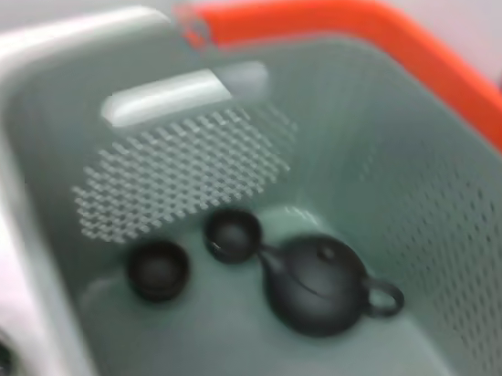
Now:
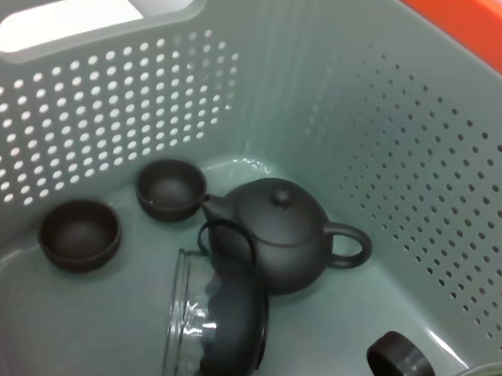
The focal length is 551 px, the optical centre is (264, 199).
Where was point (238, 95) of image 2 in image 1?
[295, 159]
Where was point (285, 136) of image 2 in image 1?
[334, 195]
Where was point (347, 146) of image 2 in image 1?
[388, 211]
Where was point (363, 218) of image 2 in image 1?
[399, 275]
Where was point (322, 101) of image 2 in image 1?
[369, 171]
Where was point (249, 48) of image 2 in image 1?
[309, 123]
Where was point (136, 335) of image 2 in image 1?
[195, 360]
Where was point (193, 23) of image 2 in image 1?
[263, 104]
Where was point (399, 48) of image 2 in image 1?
[435, 138]
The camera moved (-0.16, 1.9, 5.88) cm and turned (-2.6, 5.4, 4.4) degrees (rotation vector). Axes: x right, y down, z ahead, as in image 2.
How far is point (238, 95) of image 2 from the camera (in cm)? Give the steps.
Same point in image 1: (295, 159)
Lens distortion: small
With the camera's turn undone = (295, 159) rotated by (2.6, -5.4, -4.4) degrees = (239, 134)
Disparity in y = 134 - 95 = 39 px
Pixels from centre = 134 - 199 = -65 px
Depth = (focal length * move down - pixels from centre * move ahead) / disparity = (551 * 1.9 - (-65) * 5.88) / 39 = (1046.9 - (-382.2)) / 39 = 1429.1 / 39 = 36.6 cm
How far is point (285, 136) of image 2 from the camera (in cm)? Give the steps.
Same point in image 1: (334, 195)
Lens distortion: small
With the camera's turn undone = (334, 195) rotated by (2.6, -5.4, -4.4) degrees = (280, 167)
Disparity in y = 167 - 136 = 31 px
Pixels from centre = 167 - 199 = -32 px
Depth = (focal length * move down - pixels from centre * move ahead) / disparity = (551 * 1.9 - (-32) * 5.88) / 31 = (1046.9 - (-188.16)) / 31 = 1235.06 / 31 = 39.8 cm
